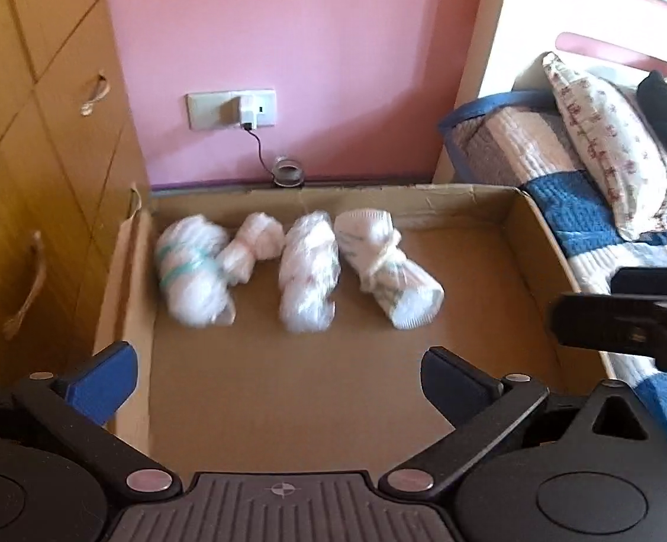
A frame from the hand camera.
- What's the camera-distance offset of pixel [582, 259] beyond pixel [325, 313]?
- 26.5 cm
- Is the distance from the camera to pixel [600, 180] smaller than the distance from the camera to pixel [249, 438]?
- No
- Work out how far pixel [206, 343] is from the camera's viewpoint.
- 30.6 cm
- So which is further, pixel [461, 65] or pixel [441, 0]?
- Pixel [461, 65]
